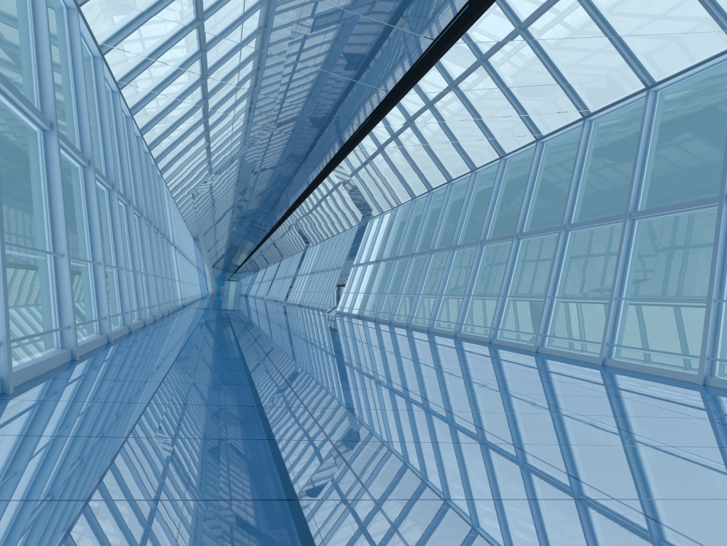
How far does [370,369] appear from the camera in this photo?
7086 mm

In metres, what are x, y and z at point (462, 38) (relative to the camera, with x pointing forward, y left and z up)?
(6.41, -1.13, 2.56)

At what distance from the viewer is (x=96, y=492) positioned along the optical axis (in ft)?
8.18

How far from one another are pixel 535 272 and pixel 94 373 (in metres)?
33.1

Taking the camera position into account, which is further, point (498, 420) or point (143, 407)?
point (498, 420)

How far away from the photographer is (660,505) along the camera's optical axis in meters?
2.81

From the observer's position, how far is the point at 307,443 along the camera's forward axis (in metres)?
3.47

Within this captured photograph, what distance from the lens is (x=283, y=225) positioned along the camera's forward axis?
90.3ft

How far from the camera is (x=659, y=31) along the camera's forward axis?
23.1 ft

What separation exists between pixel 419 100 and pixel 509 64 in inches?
67.3

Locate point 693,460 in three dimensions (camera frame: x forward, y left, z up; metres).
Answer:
(3.67, -1.76, -0.94)

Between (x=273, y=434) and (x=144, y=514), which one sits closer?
(x=144, y=514)

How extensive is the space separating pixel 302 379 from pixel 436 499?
333 centimetres

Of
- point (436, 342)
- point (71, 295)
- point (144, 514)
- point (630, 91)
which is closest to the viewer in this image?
point (144, 514)

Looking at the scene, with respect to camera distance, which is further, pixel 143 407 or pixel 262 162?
pixel 262 162

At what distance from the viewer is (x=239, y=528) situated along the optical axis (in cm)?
224

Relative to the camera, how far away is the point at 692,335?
140 feet

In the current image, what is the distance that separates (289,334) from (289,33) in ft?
21.0

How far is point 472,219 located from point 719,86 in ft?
87.0

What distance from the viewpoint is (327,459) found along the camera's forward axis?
3173 mm

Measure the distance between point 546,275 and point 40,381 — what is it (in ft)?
113

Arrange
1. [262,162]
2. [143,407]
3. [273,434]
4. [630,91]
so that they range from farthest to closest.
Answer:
[262,162], [630,91], [143,407], [273,434]

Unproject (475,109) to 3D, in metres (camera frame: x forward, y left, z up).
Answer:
(10.07, -1.93, 2.70)
